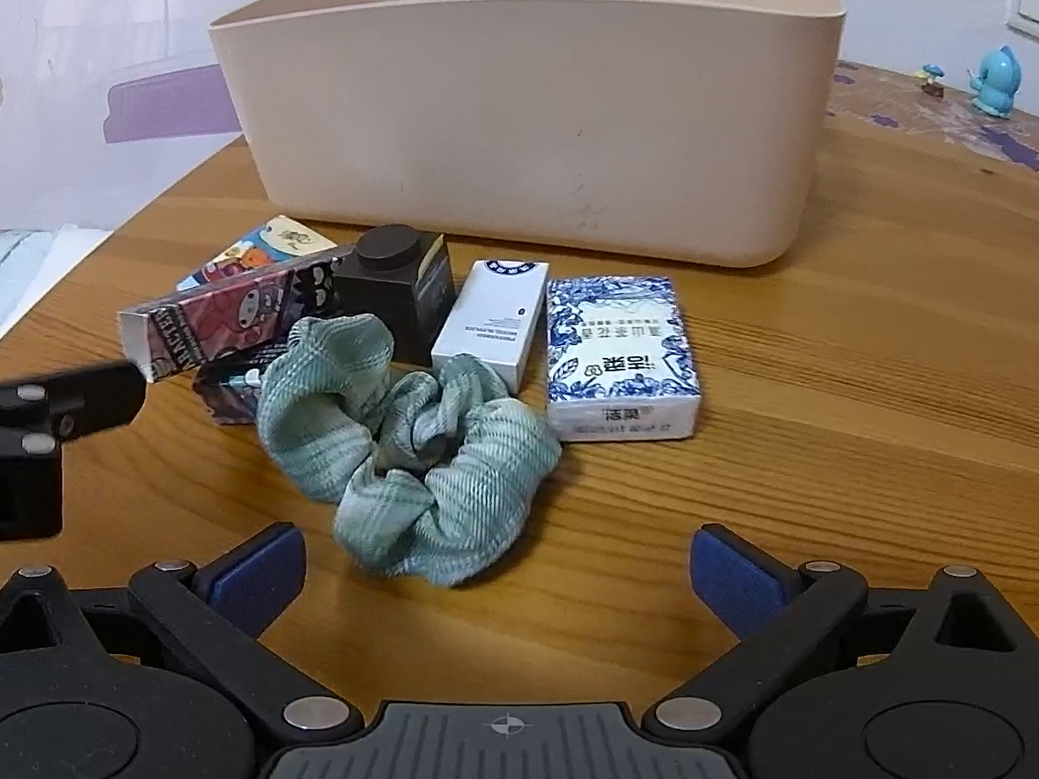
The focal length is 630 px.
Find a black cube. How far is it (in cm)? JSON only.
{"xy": [393, 290], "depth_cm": 21.7}
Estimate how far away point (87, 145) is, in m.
0.818
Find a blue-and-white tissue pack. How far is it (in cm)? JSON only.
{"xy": [617, 358], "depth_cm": 20.0}
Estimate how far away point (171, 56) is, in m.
0.673
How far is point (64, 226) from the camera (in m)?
0.967
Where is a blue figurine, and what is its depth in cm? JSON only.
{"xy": [997, 83], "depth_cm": 41.3}
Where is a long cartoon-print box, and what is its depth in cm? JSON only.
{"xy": [224, 324], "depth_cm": 20.1}
